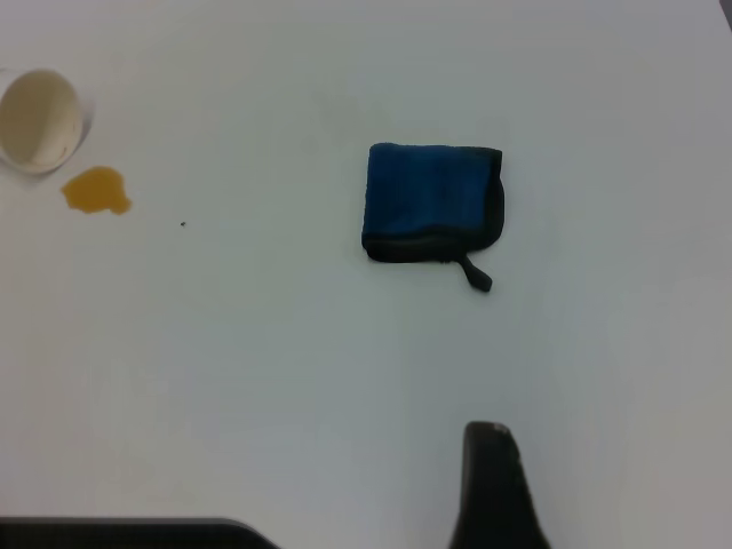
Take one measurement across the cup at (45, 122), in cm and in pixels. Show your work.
True size ≈ 9.3 cm
Edges: (45, 69), (45, 173)
Apparent size = 173 - 69 = 104 px
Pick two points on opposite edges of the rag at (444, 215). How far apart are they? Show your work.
True size ≈ 11.3 cm
Edges: (365, 209), (504, 221)
Apparent size = sqrt((504 - 365)^2 + (221 - 209)^2) = 140 px
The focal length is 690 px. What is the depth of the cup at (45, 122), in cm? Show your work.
Depth = focal length * true size / apparent size = 690 * 9.3 / 104 = 61.7 cm
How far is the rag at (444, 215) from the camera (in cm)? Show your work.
Depth = focal length * true size / apparent size = 690 * 11.3 / 140 = 55.7 cm
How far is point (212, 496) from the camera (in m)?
0.47
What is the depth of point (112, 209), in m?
0.60
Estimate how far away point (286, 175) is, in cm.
61.4
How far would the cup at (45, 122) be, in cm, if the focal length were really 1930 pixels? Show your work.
Depth = focal length * true size / apparent size = 1930 * 9.3 / 104 = 172.6 cm
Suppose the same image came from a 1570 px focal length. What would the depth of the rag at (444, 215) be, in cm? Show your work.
Depth = focal length * true size / apparent size = 1570 * 11.3 / 140 = 126.7 cm
